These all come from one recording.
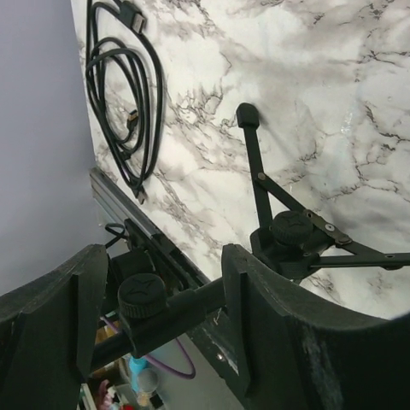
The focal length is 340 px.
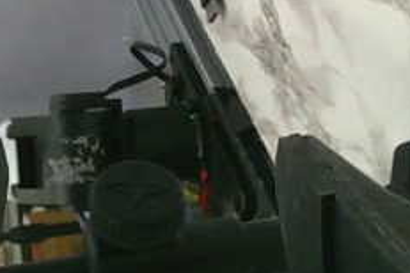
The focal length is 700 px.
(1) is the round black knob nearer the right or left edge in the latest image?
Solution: left
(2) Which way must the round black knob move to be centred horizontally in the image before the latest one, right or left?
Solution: right
